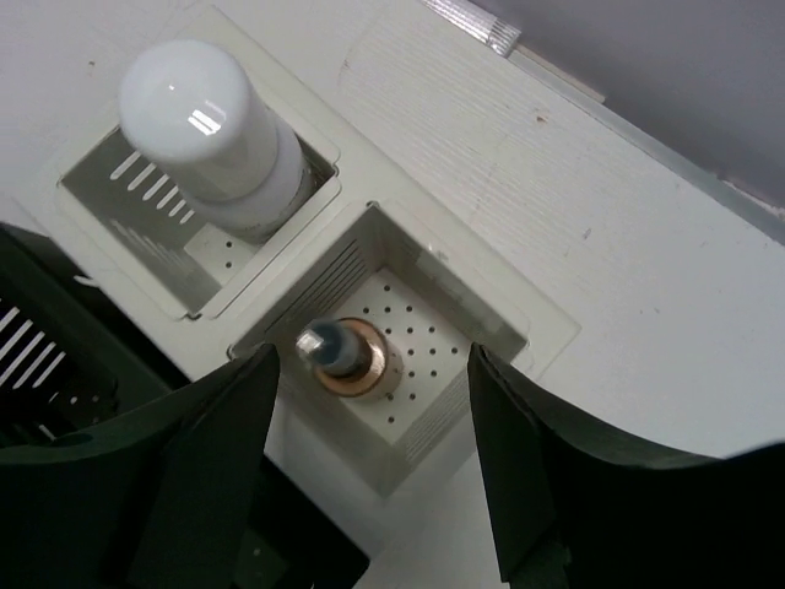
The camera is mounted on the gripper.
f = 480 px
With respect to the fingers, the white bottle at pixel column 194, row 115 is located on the left.
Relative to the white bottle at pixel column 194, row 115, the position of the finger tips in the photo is lower.
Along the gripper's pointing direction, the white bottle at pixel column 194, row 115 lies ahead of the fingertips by 30 millimeters.
